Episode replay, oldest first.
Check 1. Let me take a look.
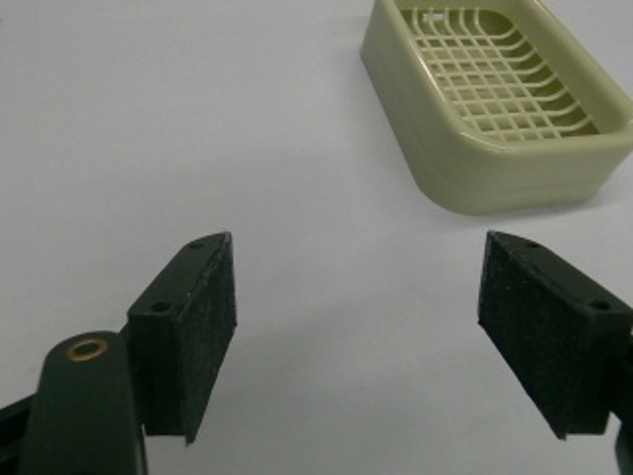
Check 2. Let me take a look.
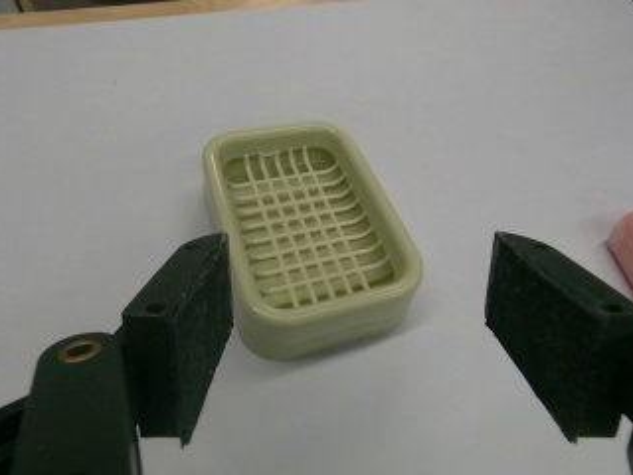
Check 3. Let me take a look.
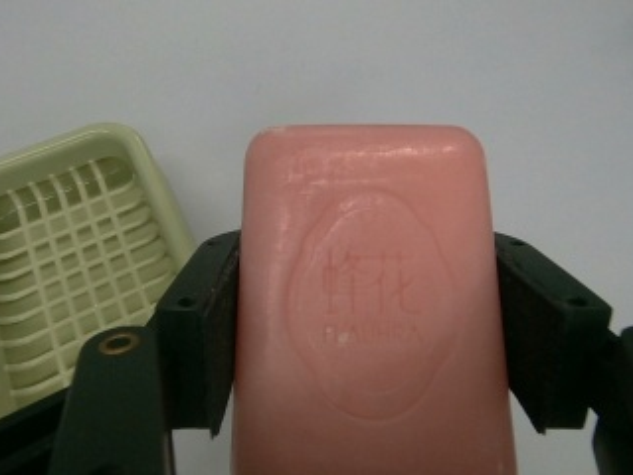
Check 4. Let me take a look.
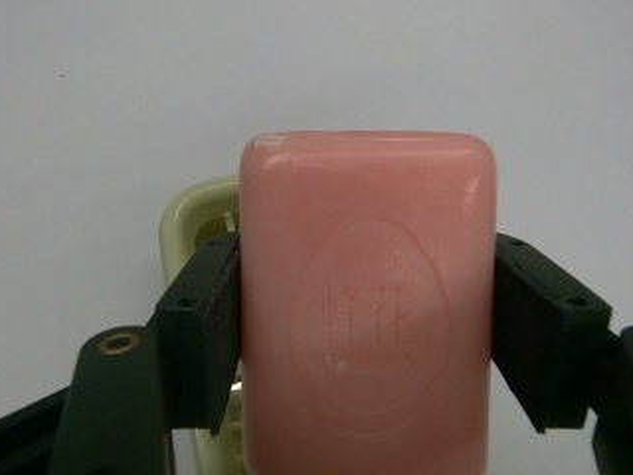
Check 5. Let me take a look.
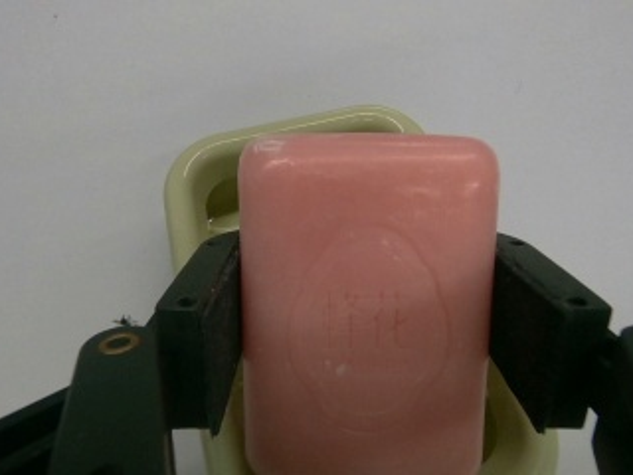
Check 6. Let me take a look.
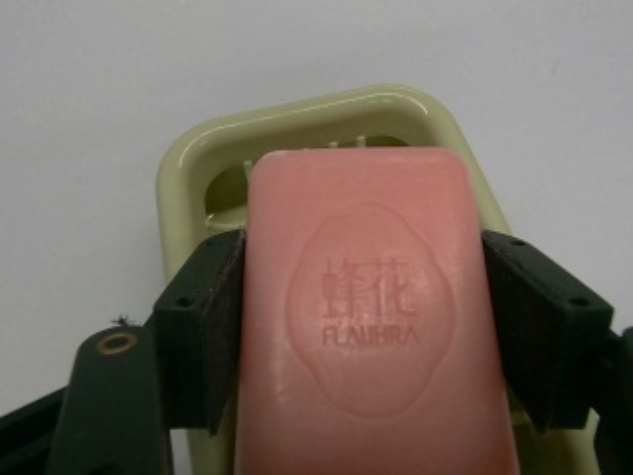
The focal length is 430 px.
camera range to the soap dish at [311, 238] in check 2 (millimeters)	219
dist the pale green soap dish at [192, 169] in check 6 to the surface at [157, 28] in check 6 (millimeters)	97
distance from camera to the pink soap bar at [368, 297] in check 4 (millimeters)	77
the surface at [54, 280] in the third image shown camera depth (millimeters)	172
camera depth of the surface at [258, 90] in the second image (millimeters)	319
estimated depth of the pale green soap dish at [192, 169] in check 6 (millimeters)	117
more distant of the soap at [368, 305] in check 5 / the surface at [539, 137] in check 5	surface at [539, 137] in check 5
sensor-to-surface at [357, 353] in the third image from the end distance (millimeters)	77
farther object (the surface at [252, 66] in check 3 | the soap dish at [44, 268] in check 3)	surface at [252, 66] in check 3
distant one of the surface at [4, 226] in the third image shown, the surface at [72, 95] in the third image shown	surface at [72, 95] in the third image shown
